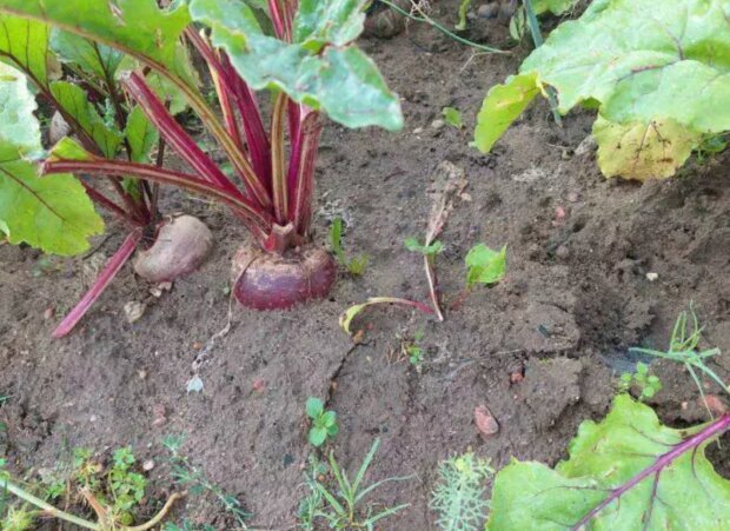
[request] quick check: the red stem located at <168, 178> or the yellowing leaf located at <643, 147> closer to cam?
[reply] the red stem
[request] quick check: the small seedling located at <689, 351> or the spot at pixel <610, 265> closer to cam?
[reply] the small seedling located at <689, 351>
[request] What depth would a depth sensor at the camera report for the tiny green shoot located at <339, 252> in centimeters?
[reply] around 82.3 cm
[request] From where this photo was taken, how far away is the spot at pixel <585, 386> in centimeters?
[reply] around 76.8 cm
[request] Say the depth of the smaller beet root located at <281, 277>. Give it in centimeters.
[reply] around 80.8 cm
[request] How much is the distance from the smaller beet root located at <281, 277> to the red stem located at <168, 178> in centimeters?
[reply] around 12.8 cm
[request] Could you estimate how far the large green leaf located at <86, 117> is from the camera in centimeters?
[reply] around 81.2 cm
